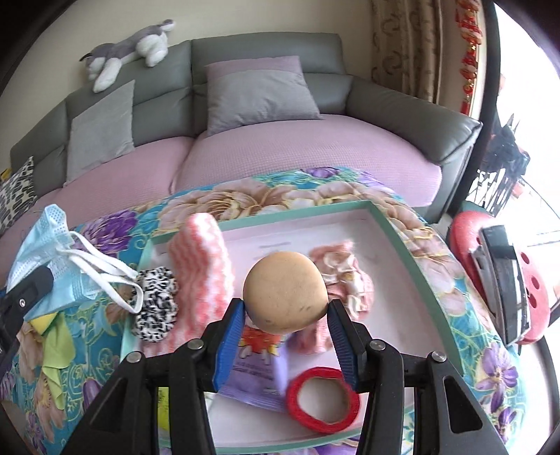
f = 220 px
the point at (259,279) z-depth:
0.12 meters
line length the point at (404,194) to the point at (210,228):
0.56 meters
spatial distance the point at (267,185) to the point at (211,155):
0.24 meters
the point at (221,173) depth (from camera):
0.44 meters
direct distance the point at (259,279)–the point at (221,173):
0.39 meters
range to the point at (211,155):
0.50 meters
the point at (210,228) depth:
0.20 meters
